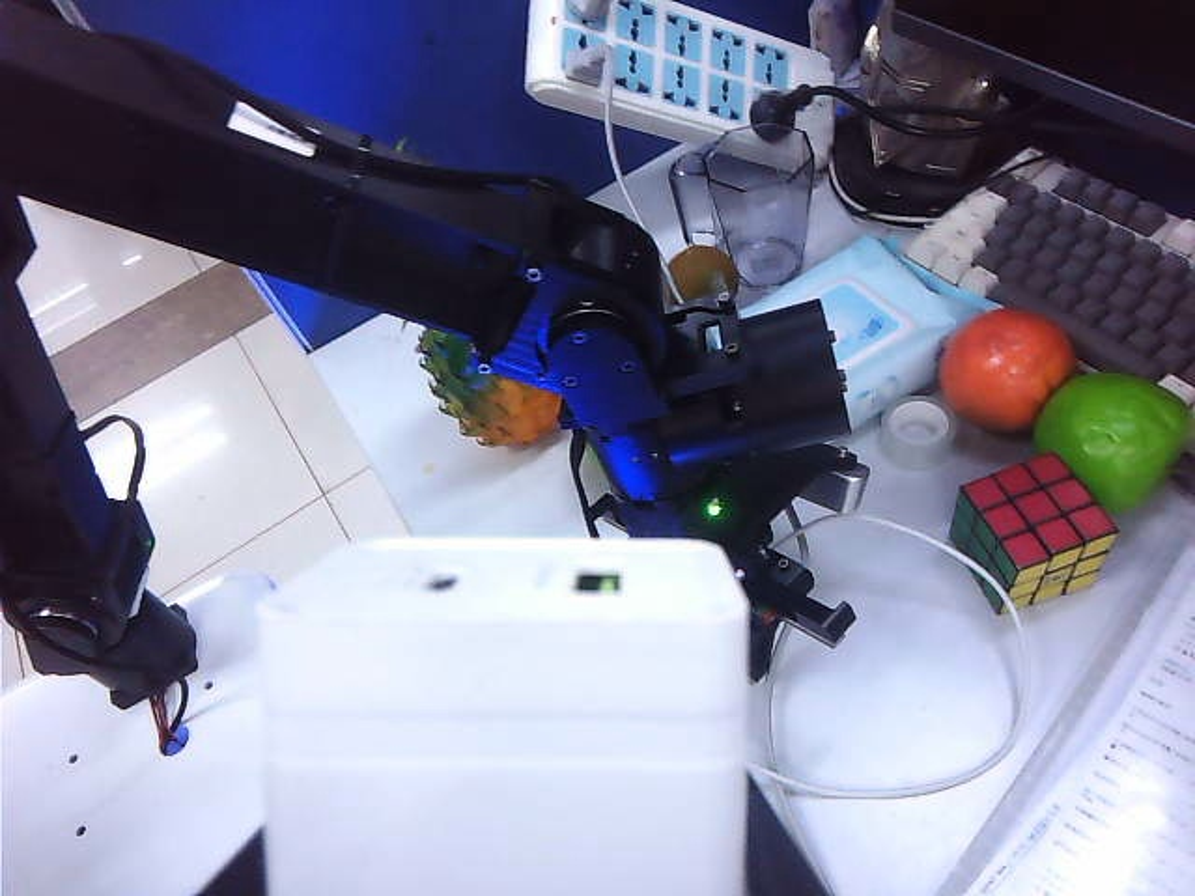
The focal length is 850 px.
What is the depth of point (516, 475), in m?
0.616
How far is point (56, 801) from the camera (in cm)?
52.6
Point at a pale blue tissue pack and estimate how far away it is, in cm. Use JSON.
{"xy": [889, 322], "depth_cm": 56.9}
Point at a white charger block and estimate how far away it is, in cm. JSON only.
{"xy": [450, 672], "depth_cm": 7.8}
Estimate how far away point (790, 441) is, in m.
0.356
